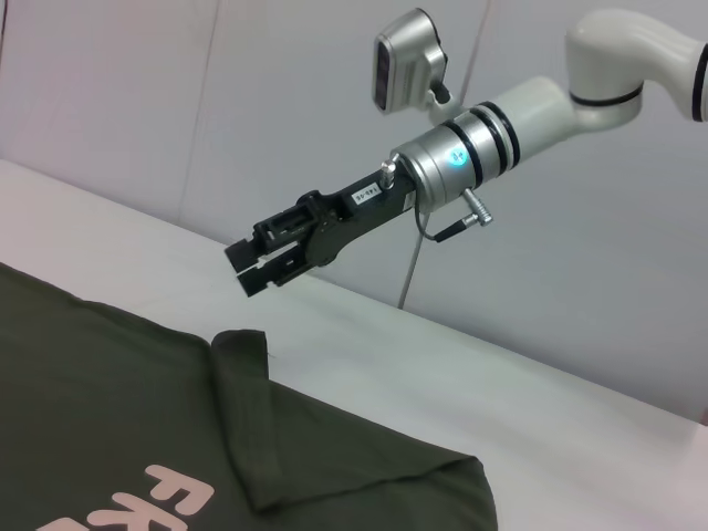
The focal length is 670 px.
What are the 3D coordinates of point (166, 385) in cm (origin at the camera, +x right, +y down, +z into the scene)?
(-13.9, 9.0, 52.2)

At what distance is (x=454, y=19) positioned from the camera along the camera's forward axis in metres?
0.80

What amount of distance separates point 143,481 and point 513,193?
566 millimetres

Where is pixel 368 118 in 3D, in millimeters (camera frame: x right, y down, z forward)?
(28, -192, 858)

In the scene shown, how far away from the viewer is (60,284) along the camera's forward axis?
0.66 metres

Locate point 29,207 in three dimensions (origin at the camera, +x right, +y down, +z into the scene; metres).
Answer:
(-0.412, -0.080, 0.884)

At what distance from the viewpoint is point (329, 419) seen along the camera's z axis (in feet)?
1.72

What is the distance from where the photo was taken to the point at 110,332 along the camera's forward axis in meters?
0.58

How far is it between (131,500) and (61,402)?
114mm

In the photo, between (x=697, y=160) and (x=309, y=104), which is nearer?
(x=697, y=160)

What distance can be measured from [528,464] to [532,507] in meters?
0.07

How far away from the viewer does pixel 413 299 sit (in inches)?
34.73

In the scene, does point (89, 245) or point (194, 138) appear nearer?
point (89, 245)

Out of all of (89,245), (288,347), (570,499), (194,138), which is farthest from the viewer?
(194,138)

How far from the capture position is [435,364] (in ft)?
2.38

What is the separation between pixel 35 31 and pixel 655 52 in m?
0.88

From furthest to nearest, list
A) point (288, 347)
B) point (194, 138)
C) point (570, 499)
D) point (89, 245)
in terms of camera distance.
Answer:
point (194, 138)
point (89, 245)
point (288, 347)
point (570, 499)

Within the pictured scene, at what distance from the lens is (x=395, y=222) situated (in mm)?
870

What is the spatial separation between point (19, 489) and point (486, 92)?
642 mm

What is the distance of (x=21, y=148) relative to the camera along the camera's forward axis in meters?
1.06

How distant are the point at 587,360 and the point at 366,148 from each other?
0.38 metres

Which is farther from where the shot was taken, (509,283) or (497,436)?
(509,283)

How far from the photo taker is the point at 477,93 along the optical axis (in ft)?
2.64
